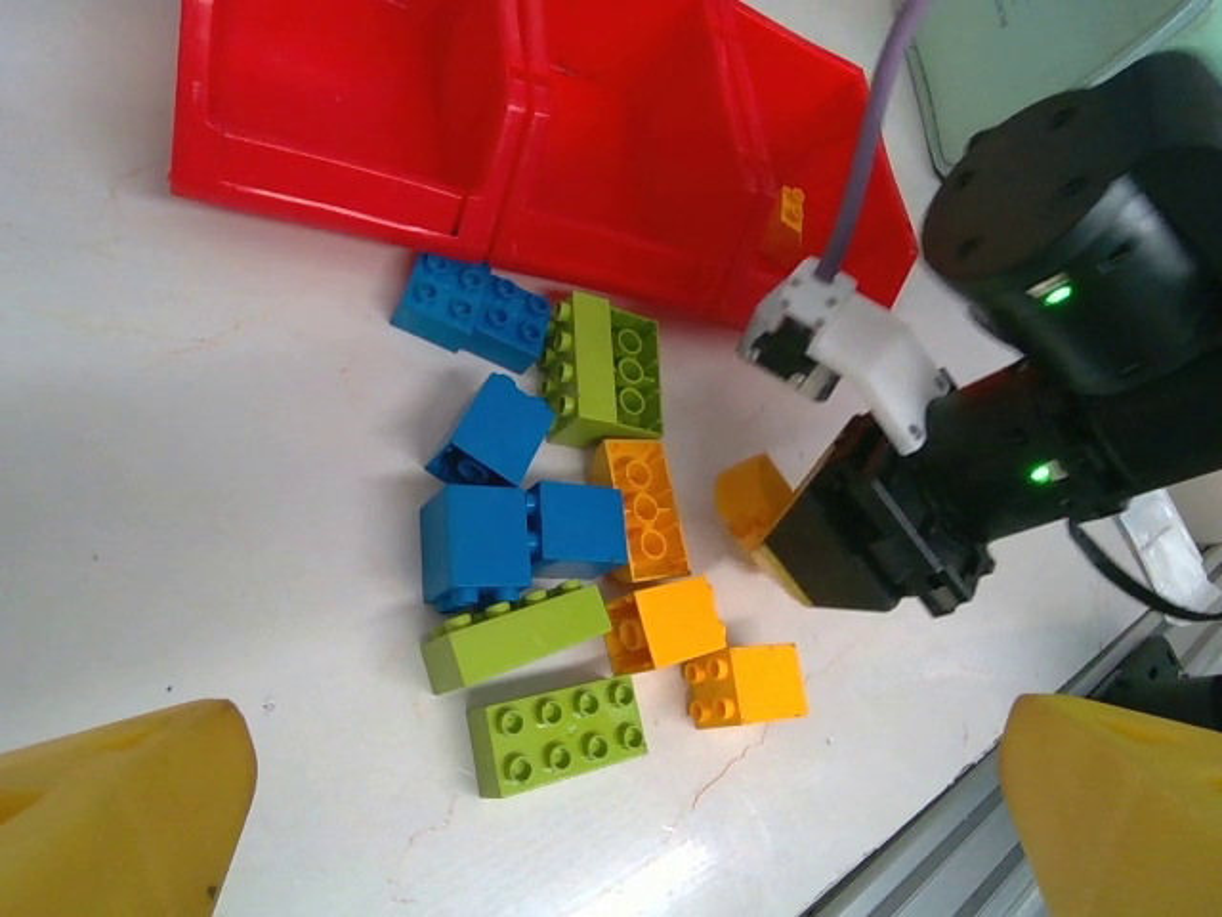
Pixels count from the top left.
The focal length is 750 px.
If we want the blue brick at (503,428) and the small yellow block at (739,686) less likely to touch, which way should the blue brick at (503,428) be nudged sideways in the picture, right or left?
left

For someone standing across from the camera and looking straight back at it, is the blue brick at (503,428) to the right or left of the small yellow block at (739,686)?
right

